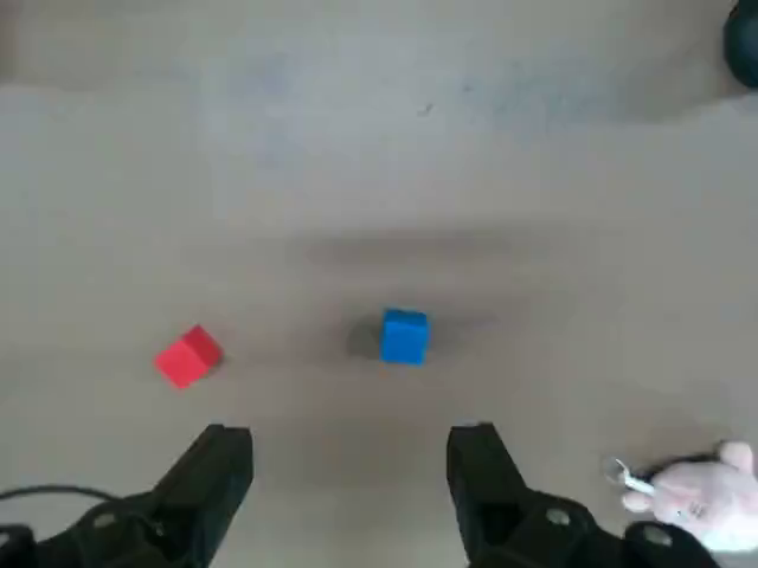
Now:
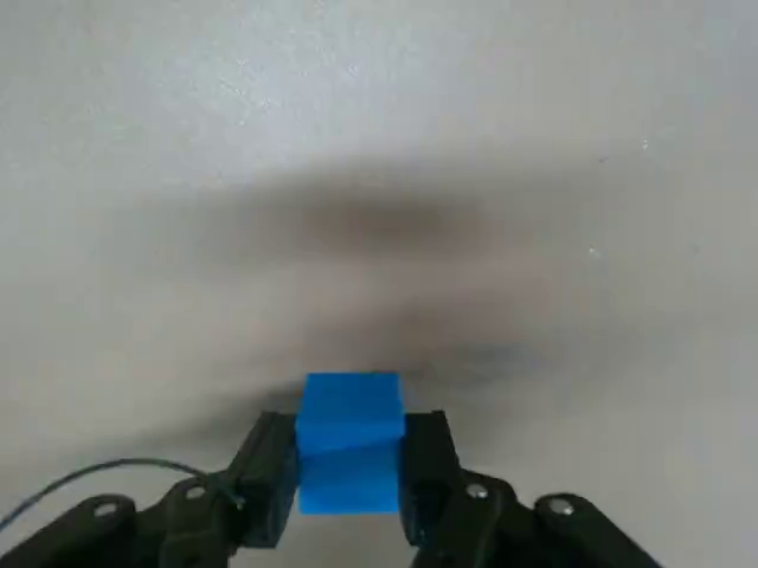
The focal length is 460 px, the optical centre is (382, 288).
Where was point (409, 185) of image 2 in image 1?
[450, 237]
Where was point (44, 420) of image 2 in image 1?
[275, 313]
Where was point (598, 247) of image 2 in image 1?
[523, 273]
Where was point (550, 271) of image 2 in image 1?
[502, 280]
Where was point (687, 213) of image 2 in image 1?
[561, 265]
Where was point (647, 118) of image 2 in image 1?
[547, 225]
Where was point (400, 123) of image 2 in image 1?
[450, 213]
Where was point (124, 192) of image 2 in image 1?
[338, 222]
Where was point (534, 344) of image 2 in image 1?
[492, 311]
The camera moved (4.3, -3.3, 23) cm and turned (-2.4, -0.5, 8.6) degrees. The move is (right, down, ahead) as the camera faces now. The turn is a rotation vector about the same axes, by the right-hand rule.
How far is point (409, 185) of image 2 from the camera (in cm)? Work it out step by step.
Same point in image 1: (450, 237)
Lens distortion: small
Without the rotation = (450, 237) rotated by (2.4, 0.5, -8.6) degrees = (445, 207)
Disparity in x = 445 - 409 = 36 px
Pixels from centre = 445 - 382 = 63 px
Depth = (focal length * move right - pixels from centre * move ahead) / disparity = (460 * 4.3 - 63 * 23) / 36 = (1978 - 1449) / 36 = 529 / 36 = 14.7 cm
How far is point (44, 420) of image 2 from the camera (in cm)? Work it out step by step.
Same point in image 1: (275, 313)
Lens distortion: small
Without the rotation = (275, 313) rotated by (2.4, 0.5, -8.6) degrees = (283, 309)
Disparity in x = 283 - 44 = 239 px
Pixels from centre = 283 - 382 = -99 px
Depth = (focal length * move right - pixels from centre * move ahead) / disparity = (460 * 4.3 - (-99) * 23) / 239 = (1978 - (-2277)) / 239 = 4255 / 239 = 17.8 cm
